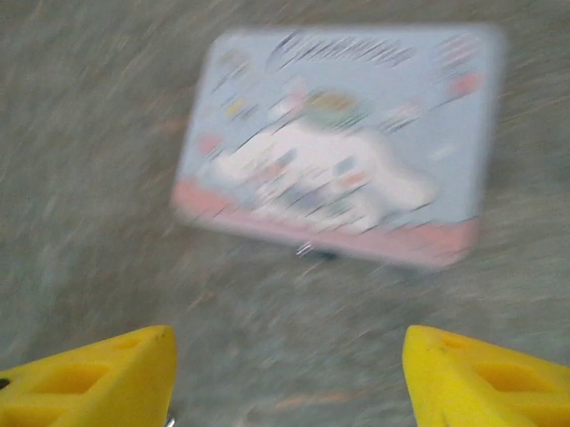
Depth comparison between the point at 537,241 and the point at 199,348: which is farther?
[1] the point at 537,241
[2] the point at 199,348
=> [2]
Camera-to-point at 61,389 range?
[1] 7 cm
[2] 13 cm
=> [1]
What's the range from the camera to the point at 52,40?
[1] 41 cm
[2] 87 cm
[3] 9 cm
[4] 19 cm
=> [1]
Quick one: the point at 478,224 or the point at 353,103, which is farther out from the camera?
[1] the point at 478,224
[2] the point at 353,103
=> [1]
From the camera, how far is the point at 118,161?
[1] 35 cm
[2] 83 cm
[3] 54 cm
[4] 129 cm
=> [1]
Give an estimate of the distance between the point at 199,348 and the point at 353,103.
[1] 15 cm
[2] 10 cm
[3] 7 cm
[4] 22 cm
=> [4]
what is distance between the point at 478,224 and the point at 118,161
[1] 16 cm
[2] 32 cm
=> [2]
